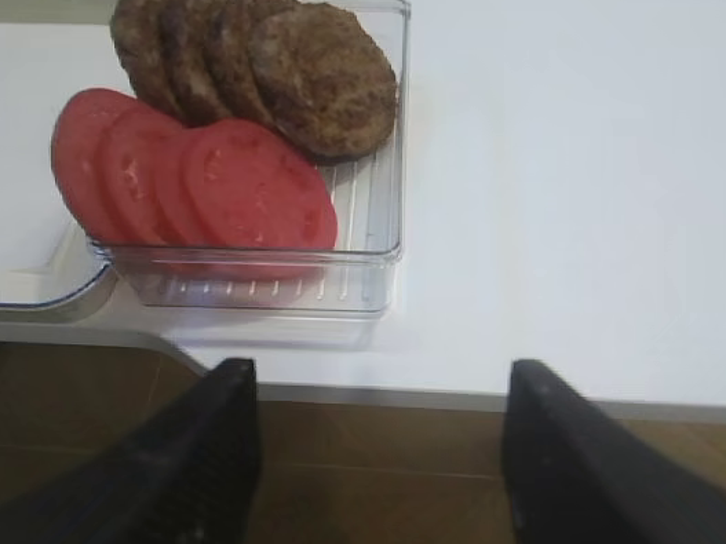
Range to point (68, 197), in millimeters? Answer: Approximately 277 millimeters
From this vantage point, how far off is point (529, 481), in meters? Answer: Approximately 0.103 meters
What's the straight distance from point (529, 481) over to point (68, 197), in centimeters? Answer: Approximately 23.4 centimeters
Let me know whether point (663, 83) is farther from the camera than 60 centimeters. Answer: No
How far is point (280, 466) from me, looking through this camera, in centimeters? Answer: Approximately 115.6 centimeters
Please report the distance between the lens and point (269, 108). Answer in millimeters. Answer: Approximately 339 millimeters
